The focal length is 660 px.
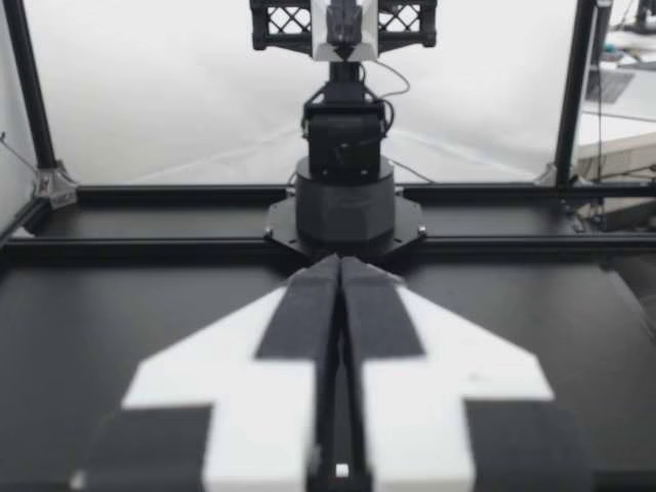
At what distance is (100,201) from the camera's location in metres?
0.929

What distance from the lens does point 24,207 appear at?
880mm

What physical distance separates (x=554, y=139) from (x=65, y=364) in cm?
67.6

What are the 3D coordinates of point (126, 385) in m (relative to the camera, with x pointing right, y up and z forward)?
(-0.195, -0.126, 0.575)

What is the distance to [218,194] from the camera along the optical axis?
0.924 metres

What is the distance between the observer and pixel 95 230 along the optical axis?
0.848 meters

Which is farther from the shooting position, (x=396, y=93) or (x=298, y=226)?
(x=396, y=93)

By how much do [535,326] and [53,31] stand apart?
2.384 ft

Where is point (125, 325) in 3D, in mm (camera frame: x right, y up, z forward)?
(-224, -83, 657)

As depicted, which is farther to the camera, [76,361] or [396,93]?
[396,93]

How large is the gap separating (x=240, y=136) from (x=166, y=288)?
364 mm

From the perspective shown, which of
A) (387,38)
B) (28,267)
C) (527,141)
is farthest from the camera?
(527,141)

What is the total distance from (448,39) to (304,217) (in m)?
0.335

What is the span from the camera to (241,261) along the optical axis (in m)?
0.768

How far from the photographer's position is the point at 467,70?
35.49 inches

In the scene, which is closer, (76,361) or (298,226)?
(76,361)

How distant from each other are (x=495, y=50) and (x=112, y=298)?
0.578 metres

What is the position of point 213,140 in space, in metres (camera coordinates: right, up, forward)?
(-0.206, 0.156, 1.004)

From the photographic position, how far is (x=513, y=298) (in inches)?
27.18

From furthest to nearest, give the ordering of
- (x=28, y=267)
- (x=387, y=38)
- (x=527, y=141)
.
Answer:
(x=527, y=141)
(x=28, y=267)
(x=387, y=38)

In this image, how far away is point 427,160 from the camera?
0.991 metres

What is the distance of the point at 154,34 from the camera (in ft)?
2.991

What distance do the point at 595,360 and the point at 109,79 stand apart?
28.94 inches
